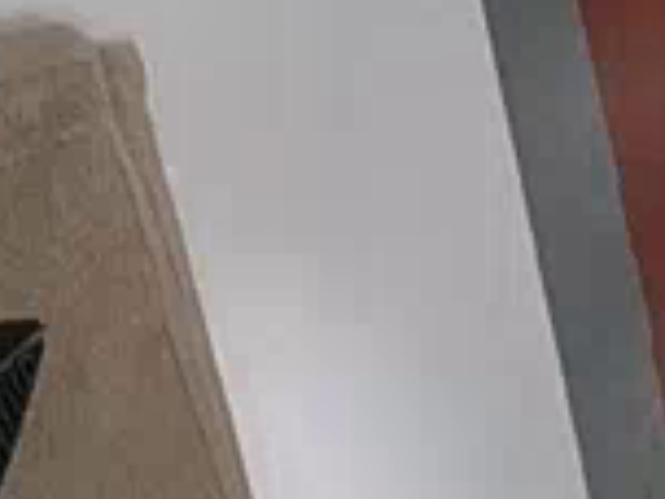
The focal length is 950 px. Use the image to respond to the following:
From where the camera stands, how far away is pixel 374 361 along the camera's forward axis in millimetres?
422

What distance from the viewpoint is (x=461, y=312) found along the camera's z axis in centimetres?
46.4

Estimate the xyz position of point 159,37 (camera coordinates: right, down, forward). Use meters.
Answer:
(-0.062, -0.077, 0.340)

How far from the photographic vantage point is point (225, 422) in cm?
35.9

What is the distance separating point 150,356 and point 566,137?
1832mm

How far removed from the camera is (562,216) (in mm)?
2035

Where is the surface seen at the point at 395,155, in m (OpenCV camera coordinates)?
(0.029, -0.043, 0.430)

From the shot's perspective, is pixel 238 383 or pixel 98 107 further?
pixel 238 383

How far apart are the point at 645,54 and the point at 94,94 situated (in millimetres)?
2249

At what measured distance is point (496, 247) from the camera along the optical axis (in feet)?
1.582

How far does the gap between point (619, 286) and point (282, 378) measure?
195.5 cm

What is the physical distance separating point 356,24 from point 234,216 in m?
0.110

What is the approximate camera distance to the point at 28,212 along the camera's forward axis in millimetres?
303

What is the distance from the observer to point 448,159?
0.456 m

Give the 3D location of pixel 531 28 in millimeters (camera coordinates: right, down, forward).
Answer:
(424, -471, 1960)

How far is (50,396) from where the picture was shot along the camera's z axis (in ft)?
1.013

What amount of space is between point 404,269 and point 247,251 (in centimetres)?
9.3

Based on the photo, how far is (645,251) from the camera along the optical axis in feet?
7.584

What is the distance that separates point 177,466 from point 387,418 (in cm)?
11.4
